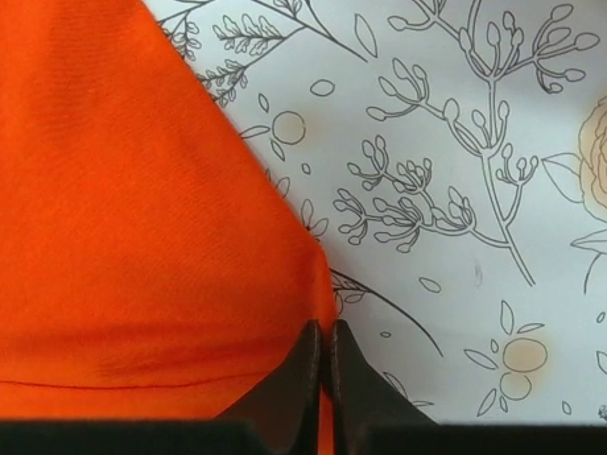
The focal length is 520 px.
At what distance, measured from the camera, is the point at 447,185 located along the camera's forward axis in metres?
0.141

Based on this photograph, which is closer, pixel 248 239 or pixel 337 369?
pixel 337 369

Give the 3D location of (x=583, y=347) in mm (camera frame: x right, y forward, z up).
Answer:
(81, 143, -35)

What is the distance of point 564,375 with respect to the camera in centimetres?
14.5

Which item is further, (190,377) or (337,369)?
(190,377)

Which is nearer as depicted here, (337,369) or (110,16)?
(337,369)

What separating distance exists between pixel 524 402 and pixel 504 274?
0.040m

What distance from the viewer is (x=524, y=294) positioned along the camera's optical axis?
143 millimetres

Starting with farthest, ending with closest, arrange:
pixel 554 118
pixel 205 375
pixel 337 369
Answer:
1. pixel 205 375
2. pixel 554 118
3. pixel 337 369

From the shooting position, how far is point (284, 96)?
14.2 cm

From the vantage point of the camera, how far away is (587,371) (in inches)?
5.67

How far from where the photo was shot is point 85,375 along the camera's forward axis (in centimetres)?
15.8

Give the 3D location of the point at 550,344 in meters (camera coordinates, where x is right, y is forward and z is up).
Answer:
(0.072, 0.144, -0.034)

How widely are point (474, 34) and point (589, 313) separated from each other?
83 millimetres

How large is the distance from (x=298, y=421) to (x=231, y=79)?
0.319ft

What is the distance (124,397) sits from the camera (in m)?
0.158

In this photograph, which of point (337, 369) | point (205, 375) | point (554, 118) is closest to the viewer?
point (337, 369)

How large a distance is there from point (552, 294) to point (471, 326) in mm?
24

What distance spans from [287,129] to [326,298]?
48 mm

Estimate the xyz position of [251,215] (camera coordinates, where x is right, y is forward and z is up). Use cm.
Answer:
(-1.4, 14.7, 0.3)

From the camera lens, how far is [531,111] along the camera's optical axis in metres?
0.135

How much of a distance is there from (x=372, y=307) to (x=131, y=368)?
2.95 inches

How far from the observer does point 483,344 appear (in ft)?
0.481
